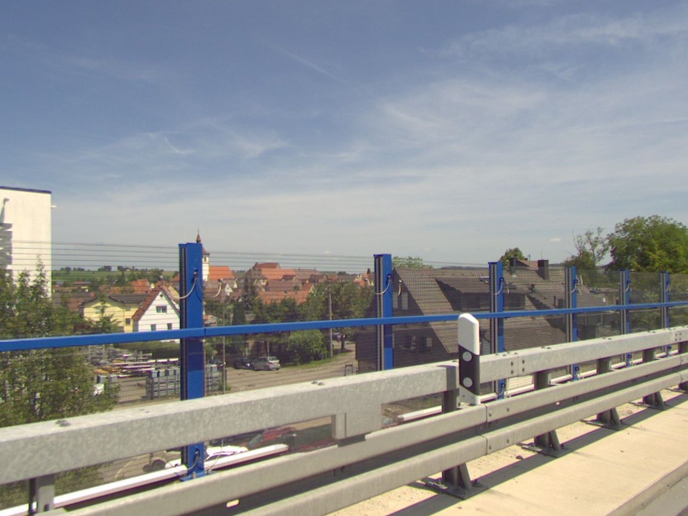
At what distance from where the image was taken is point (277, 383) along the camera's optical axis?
54880 mm

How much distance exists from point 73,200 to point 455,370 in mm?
35485

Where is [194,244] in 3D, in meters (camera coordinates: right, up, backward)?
(-1.01, 0.09, -3.67)

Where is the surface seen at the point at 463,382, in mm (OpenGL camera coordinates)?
(7658, -7733, -36392)

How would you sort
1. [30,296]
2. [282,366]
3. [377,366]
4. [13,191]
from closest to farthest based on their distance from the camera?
[30,296], [13,191], [377,366], [282,366]

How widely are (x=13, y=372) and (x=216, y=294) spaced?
13.8 metres

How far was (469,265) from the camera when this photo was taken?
45406mm

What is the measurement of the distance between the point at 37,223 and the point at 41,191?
7.42 feet

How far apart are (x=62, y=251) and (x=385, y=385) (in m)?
39.2

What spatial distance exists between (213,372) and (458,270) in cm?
2435

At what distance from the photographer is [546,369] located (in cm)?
3492

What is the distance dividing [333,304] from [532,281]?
3072 cm

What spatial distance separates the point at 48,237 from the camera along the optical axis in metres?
37.7

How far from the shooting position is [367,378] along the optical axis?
44.1 meters

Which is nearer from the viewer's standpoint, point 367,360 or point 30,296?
point 30,296

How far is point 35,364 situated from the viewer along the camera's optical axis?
14.2m

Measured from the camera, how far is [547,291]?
1863 inches

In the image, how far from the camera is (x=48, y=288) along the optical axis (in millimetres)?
37491

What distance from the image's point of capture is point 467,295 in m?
40.4

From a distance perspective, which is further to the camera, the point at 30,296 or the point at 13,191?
the point at 13,191

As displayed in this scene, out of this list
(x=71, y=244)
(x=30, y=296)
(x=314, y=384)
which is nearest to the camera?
(x=71, y=244)

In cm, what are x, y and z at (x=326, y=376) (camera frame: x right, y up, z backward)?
(-181, -1210, -5850)

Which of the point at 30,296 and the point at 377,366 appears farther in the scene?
the point at 377,366
